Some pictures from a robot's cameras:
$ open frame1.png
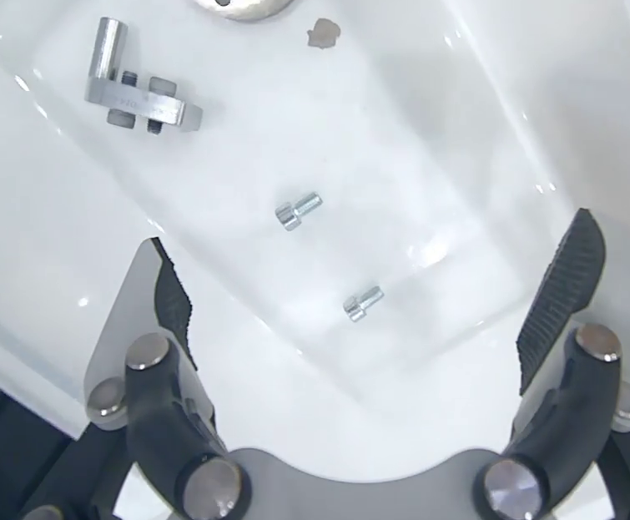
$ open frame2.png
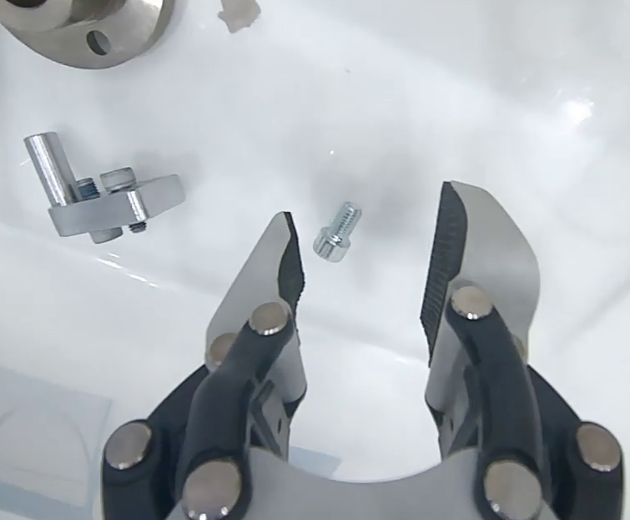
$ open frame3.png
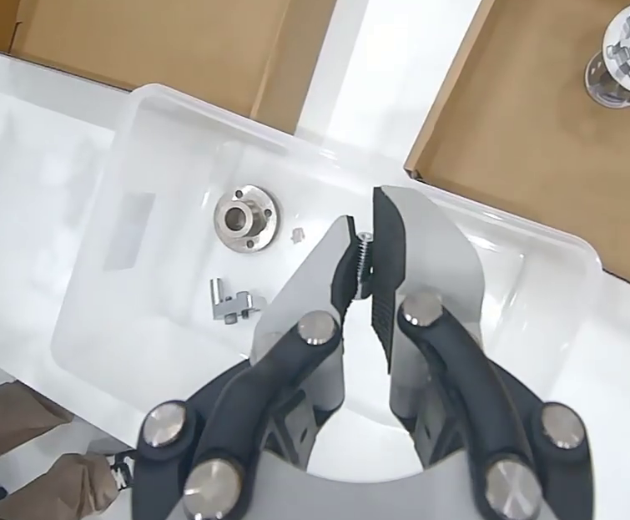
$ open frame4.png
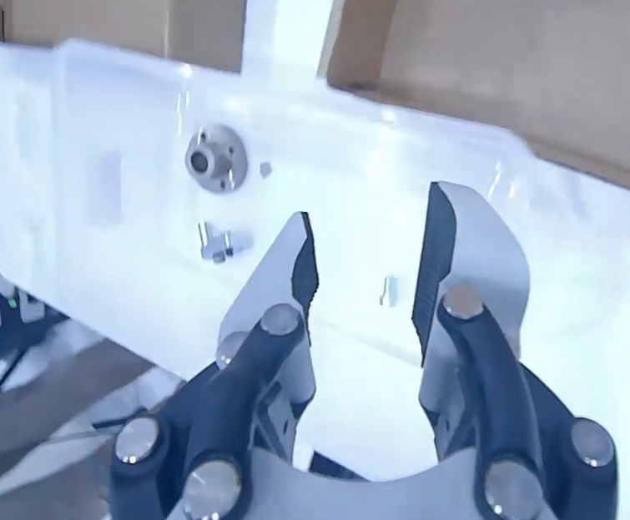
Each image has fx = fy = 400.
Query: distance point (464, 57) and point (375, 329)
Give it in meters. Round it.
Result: 0.21 m
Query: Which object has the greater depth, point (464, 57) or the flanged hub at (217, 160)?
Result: the flanged hub at (217, 160)
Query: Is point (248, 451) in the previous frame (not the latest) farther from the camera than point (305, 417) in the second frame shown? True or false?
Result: false
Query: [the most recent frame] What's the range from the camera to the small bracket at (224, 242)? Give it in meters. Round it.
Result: 0.36 m
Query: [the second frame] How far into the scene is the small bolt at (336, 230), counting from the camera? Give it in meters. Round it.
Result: 0.16 m
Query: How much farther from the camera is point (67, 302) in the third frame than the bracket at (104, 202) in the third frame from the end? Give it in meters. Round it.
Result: 0.16 m
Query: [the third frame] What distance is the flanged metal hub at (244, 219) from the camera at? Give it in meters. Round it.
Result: 0.34 m
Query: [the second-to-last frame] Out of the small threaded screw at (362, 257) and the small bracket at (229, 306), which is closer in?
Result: the small threaded screw
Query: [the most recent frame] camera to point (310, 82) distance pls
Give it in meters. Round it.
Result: 0.29 m
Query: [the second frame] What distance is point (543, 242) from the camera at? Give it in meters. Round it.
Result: 0.15 m
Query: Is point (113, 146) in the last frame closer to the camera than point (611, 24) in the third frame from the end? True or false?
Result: false
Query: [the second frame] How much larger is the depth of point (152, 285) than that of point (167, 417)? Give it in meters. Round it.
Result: 0.12 m
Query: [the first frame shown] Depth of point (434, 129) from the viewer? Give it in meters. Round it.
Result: 0.18 m
